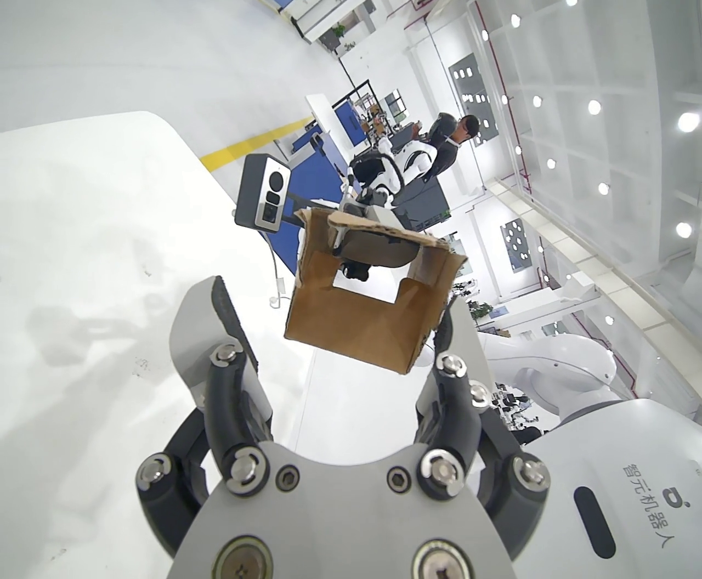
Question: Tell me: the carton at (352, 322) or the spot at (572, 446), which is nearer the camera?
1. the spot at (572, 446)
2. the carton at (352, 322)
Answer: 2. the carton at (352, 322)

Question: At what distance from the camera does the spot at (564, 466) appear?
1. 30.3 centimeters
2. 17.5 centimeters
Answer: 1. 30.3 centimeters

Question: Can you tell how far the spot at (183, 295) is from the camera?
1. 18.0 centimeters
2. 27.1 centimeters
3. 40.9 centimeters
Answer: 3. 40.9 centimeters

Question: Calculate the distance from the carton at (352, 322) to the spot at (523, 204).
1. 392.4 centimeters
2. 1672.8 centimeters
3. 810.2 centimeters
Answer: 3. 810.2 centimeters

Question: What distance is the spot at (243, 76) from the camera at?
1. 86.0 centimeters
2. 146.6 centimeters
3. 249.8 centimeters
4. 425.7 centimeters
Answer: 3. 249.8 centimeters

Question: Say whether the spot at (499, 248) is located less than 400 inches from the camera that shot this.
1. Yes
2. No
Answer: 1. Yes

